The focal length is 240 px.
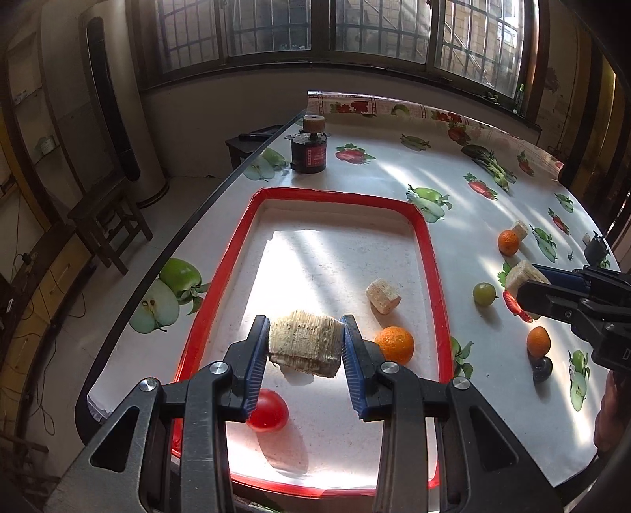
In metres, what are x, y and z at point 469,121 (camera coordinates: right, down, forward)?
(0.418, -0.346, 0.433)

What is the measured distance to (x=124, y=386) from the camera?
0.15 m

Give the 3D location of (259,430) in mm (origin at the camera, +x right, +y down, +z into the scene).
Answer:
(-29, 115, 132)

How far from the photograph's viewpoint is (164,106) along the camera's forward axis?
1.34 meters

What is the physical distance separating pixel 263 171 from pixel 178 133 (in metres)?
1.67

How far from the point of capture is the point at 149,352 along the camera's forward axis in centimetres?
17.7

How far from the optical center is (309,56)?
1061 mm

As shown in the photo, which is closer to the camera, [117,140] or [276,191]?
[276,191]

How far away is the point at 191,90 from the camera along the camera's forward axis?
1.25 meters

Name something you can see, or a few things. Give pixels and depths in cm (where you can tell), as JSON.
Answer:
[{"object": "fruit-print tablecloth", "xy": [394, 174], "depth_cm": 38.4}, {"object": "cork stopper", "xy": [314, 124], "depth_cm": 32.3}, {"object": "dark berry", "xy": [542, 369]}, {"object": "orange", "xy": [395, 343], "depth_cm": 16.7}, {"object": "green grape", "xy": [484, 293], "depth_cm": 20.4}, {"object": "red-rimmed tray", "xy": [428, 253], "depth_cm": 23.4}]

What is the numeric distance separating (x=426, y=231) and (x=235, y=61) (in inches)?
64.53

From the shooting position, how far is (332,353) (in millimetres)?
97

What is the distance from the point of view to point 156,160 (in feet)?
5.15

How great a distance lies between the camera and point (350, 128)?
0.53 m

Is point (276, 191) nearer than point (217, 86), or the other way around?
point (276, 191)

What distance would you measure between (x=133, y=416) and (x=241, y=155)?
122.6cm

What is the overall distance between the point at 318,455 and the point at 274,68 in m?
1.58

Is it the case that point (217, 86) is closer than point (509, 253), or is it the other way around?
point (509, 253)
